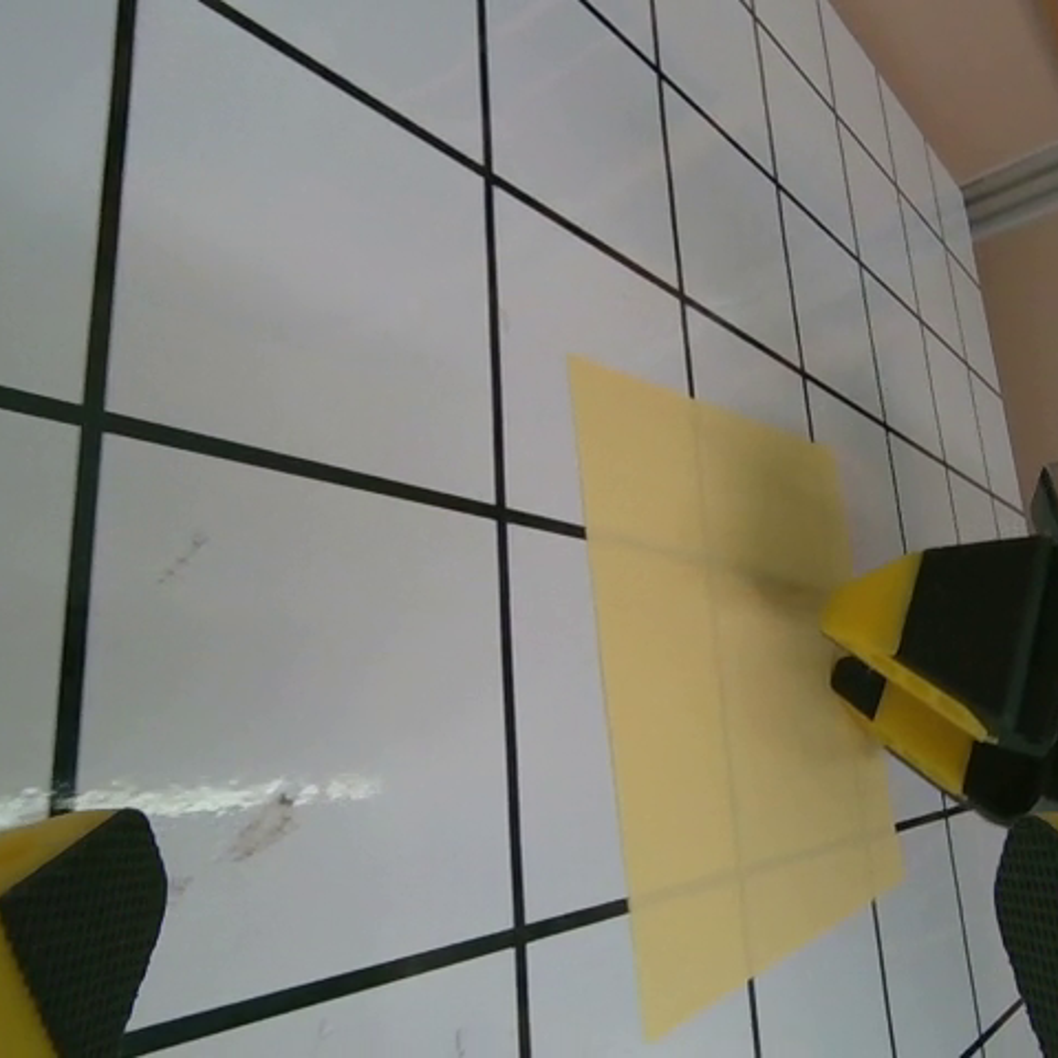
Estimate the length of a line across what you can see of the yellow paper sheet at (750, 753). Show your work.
Real size ≈ 18.9 cm
Edges: (710, 406), (774, 962)
Apparent size = √((774 - 710)² + (962 - 406)²) = 560 px
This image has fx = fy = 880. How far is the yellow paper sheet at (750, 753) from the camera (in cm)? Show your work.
Distance = focal length · real size / apparent size = 880 · 18.9 / 560 = 29.7 cm
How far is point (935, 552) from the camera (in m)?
0.266
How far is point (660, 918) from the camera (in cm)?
23.8
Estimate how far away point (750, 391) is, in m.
0.348
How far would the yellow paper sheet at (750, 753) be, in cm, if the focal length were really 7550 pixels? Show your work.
Distance = focal length · real size / apparent size = 7550 · 18.9 / 560 = 254.8 cm
